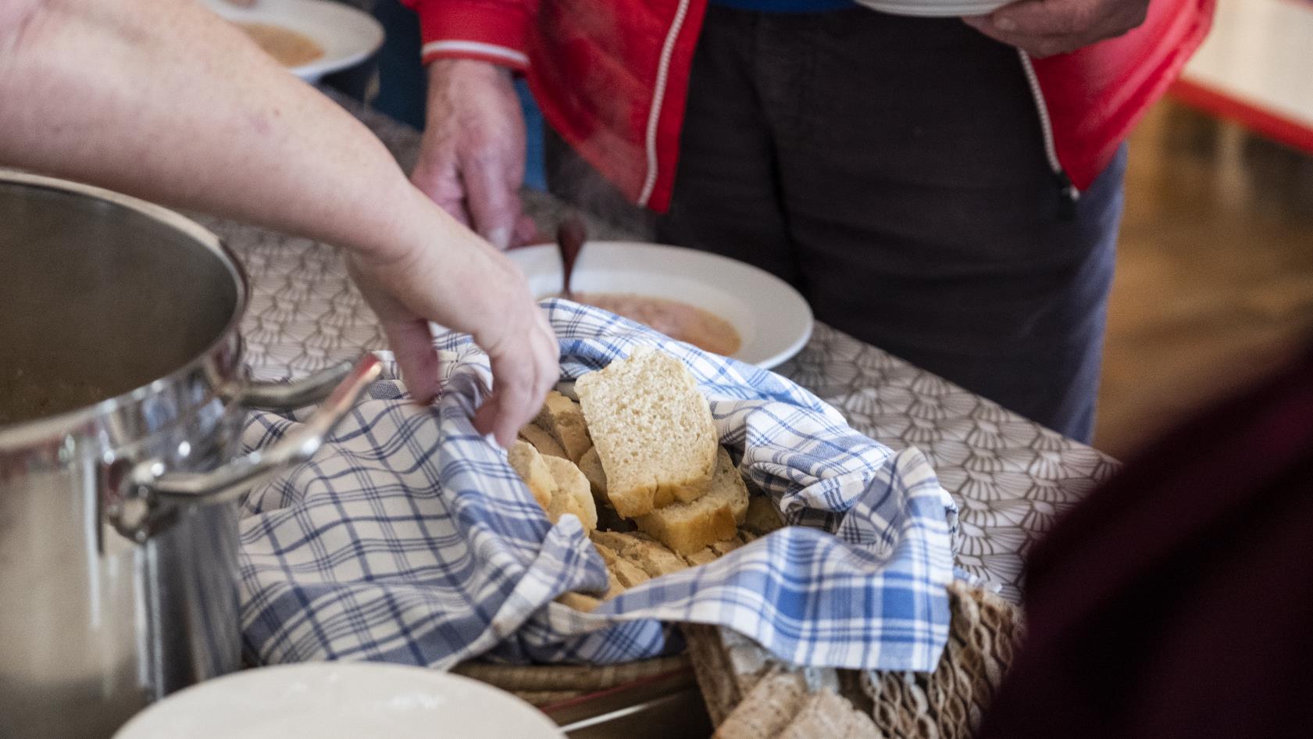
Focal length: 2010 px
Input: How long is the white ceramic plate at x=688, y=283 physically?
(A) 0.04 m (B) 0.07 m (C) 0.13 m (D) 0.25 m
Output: D
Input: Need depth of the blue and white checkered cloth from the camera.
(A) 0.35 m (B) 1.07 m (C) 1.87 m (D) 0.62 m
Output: B
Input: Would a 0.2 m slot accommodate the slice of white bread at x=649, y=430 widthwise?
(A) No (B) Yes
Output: B
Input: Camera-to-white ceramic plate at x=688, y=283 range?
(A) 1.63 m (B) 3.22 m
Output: A
